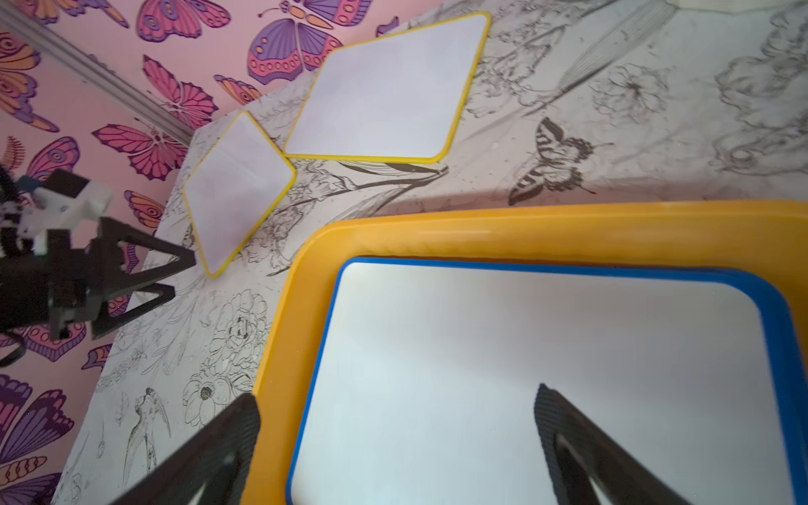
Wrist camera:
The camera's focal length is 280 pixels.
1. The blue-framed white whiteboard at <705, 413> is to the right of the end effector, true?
yes
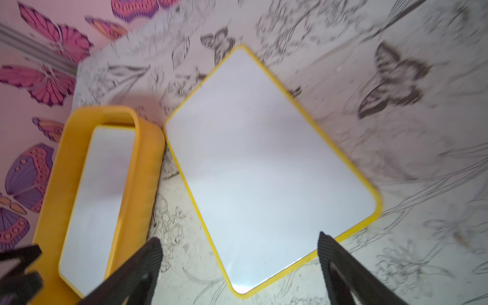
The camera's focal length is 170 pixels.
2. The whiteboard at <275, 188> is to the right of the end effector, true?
yes
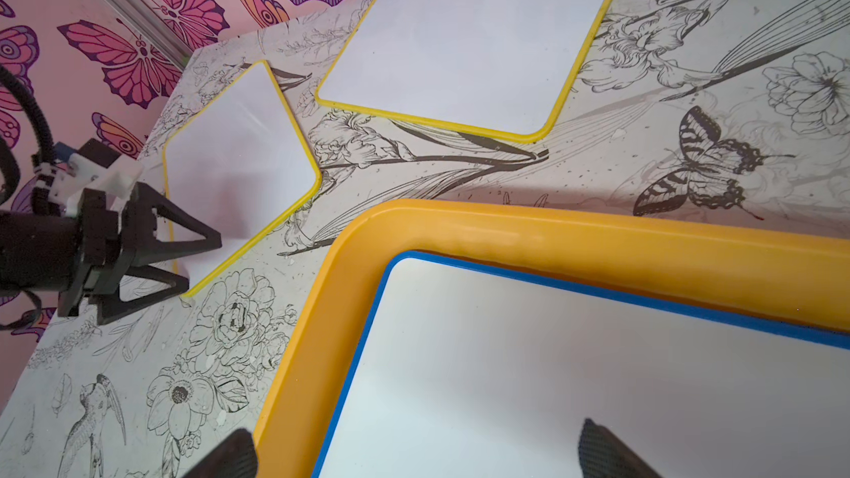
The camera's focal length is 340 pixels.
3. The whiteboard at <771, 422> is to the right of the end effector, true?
yes
